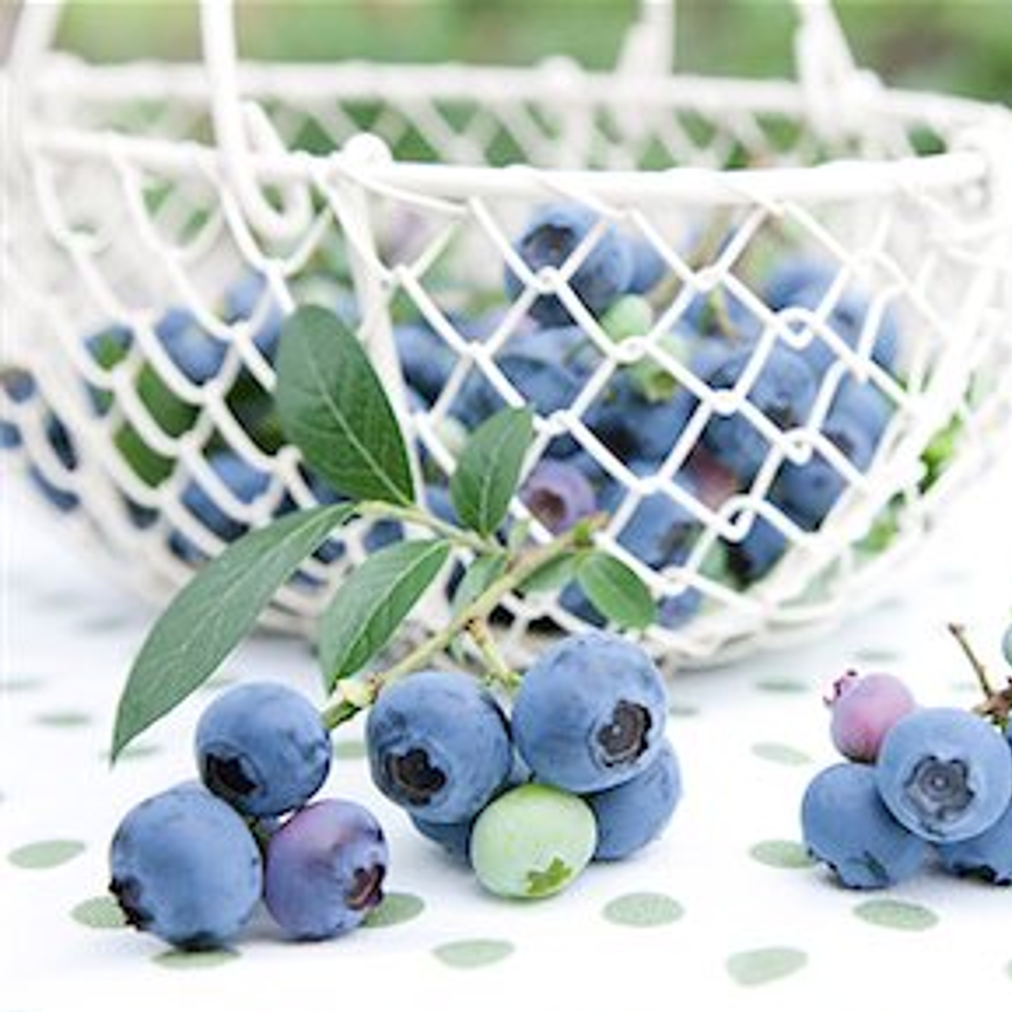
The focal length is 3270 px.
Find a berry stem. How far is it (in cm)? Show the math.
Location: (460, 621)
Opposite edges: (323, 723), (604, 516)
Size in the image = √((604 - 323)² + (723 - 516)²) = 349 px
Actual size ≈ 3.7 cm
Distance from the camera = focal length × actual size / size in the image = 3270 × 3.7 / 349 = 34.7 cm
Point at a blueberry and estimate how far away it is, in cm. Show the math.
Location: (187, 870)
Opposite edges: (148, 800), (225, 940)
Size in the image = √((225 - 148)² + (940 - 800)²) = 160 px
Actual size ≈ 1.6 cm
Distance from the camera = focal length × actual size / size in the image = 3270 × 1.6 / 160 = 32.7 cm
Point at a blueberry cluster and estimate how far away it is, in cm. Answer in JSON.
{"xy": [964, 772], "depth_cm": 34.1}
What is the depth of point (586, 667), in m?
0.346
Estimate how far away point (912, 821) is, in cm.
34.6
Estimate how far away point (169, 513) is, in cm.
43.0
